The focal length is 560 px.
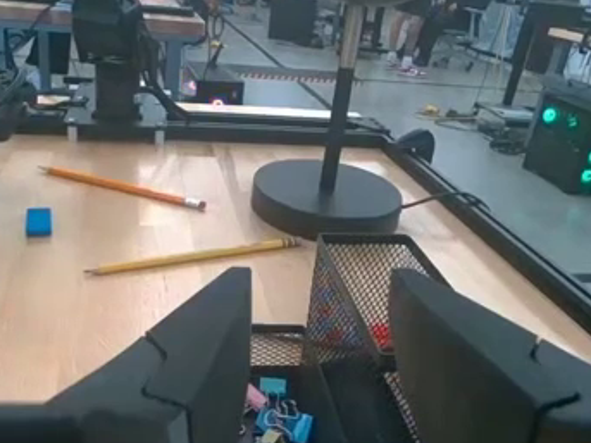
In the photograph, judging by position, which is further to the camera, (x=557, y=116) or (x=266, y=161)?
(x=557, y=116)

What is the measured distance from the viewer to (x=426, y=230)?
56.2 centimetres

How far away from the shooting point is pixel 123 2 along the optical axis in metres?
0.640

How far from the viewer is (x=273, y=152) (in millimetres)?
721

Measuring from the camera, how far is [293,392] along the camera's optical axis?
0.334 metres

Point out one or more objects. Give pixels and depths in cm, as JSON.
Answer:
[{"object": "small blue eraser", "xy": [37, 221], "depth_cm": 46.8}]

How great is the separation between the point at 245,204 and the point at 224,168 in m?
0.099

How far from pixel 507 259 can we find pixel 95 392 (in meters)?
0.511

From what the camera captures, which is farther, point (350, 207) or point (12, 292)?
point (350, 207)

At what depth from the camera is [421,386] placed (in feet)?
0.300

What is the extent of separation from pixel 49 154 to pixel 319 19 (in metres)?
4.144

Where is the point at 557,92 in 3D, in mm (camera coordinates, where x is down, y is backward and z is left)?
(-694, -3089, -1397)

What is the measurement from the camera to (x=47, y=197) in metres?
0.527

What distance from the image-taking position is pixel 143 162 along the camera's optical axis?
636 mm

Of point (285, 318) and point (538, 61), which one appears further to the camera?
point (538, 61)

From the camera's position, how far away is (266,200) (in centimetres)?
53.2

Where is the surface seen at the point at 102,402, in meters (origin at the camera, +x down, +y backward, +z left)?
(0.019, -0.058, 0.020)

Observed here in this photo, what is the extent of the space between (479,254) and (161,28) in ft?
4.728
